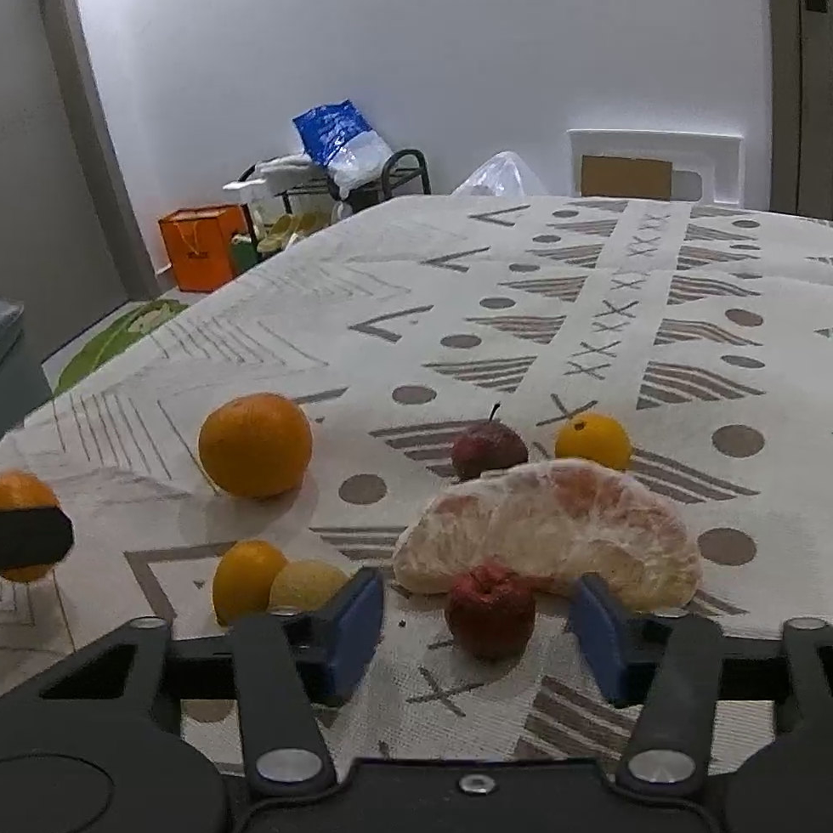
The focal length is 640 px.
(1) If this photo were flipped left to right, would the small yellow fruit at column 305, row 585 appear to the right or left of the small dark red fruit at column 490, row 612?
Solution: Right
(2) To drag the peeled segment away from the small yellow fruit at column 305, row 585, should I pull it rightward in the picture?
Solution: Yes
